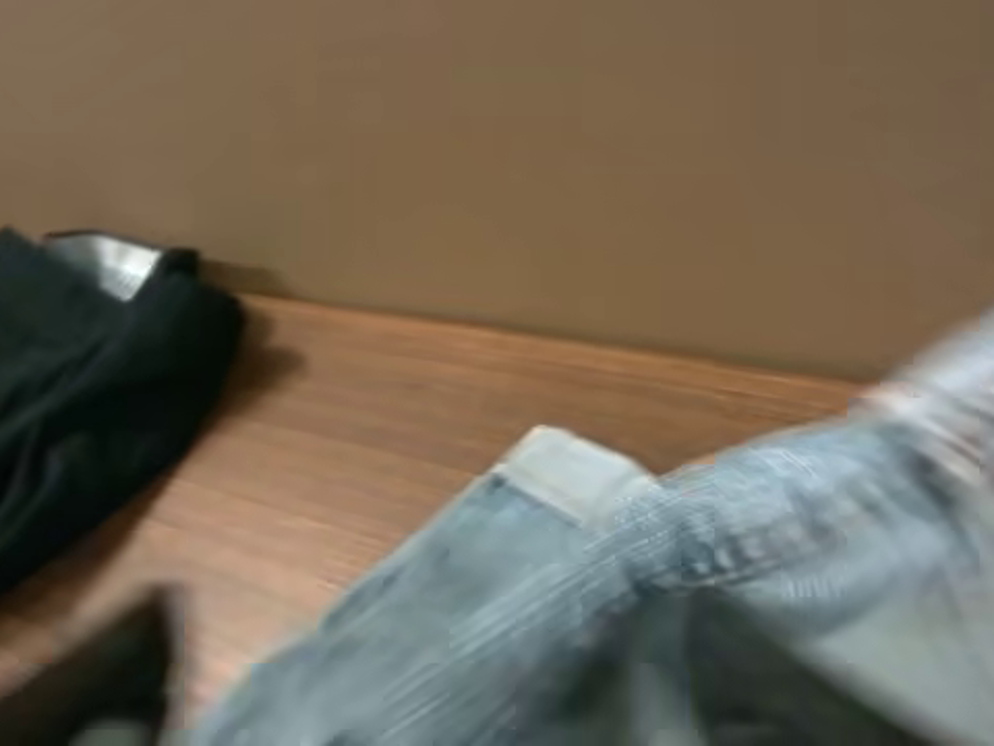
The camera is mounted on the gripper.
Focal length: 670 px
How far forward, along the gripper's axis, is the black garment near (1,417) from the tips of the jaws?
230 mm
Where does the black garment near (1,417) sit laterally compared with the fingertips?
Left: 230 mm
